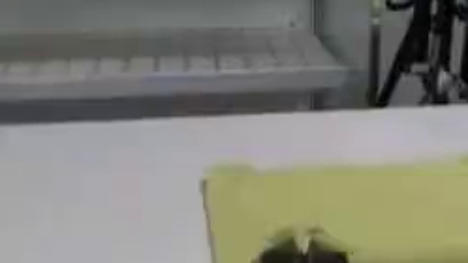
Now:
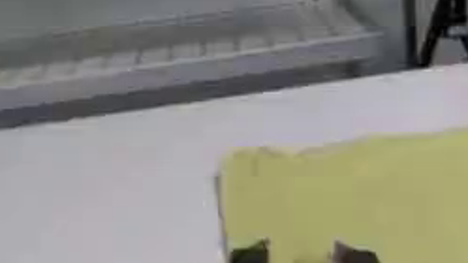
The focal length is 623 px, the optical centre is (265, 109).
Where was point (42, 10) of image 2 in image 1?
[36, 9]
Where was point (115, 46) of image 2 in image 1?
[104, 51]
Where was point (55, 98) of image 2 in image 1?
[47, 95]
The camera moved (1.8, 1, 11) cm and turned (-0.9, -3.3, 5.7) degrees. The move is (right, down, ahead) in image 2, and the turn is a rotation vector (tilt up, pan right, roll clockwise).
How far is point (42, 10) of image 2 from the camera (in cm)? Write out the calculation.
Match in image 1: (36, 9)
Lens distortion: small
Without the rotation = (36, 9) rotated by (0.9, 3.3, -5.7) degrees = (66, 22)
Disparity in x = 66 - 42 = 24 px
Pixels from centre = 66 - 265 = -199 px
Depth = (focal length * move right - pixels from centre * move ahead) / disparity = (623 * 1.8 - (-199) * 11) / 24 = (1121.4 - (-2189)) / 24 = 3310.4 / 24 = 137.9 cm
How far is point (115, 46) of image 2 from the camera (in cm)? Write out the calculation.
Match in image 1: (104, 51)
Lens distortion: small
Without the rotation = (104, 51) rotated by (0.9, 3.3, -5.7) degrees = (136, 56)
Disparity in x = 136 - 115 = 21 px
Pixels from centre = 136 - 265 = -129 px
Depth = (focal length * move right - pixels from centre * move ahead) / disparity = (623 * 1.8 - (-129) * 11) / 21 = (1121.4 - (-1419)) / 21 = 2540.4 / 21 = 121.0 cm
